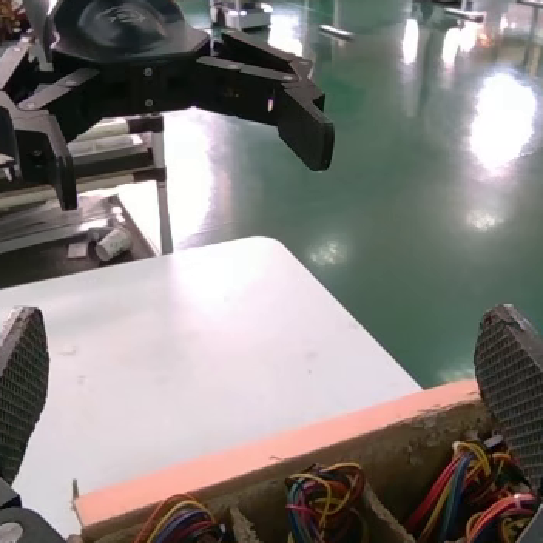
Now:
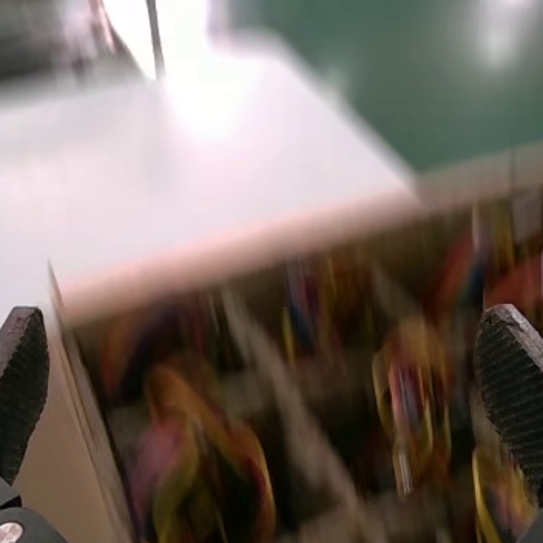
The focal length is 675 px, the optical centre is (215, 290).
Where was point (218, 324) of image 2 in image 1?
[232, 537]
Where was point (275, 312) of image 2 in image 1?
[283, 524]
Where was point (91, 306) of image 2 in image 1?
[120, 520]
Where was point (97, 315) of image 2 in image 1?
[125, 529]
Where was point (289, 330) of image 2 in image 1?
out of view
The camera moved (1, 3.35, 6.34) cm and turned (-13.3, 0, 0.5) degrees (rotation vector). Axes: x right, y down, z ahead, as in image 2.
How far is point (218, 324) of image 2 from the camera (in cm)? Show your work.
Match in image 1: (232, 537)
Lens distortion: small
With the camera's turn undone = (232, 537) rotated by (13.3, 0, -0.5) degrees = (232, 370)
Shift in y = 370 - 324 = 46 px
Pixels from centre = 370 - 290 = 80 px
Depth = (focal length * move down - pixels from centre * move ahead) / shift = (675 * 3.35 - 80 * 6.34) / 46 = (2261.25 - 507.2) / 46 = 1754.05 / 46 = 38.1 cm
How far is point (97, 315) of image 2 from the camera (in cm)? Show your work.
Match in image 1: (125, 529)
Lens distortion: small
With the camera's turn undone = (125, 529) rotated by (13.3, 0, -0.5) degrees = (131, 364)
Shift in y = 364 - 315 = 49 px
Pixels from centre = 364 - 290 = 74 px
Depth = (focal length * move down - pixels from centre * move ahead) / shift = (675 * 3.35 - 74 * 6.34) / 49 = (2261.25 - 469.16) / 49 = 1792.09 / 49 = 36.6 cm
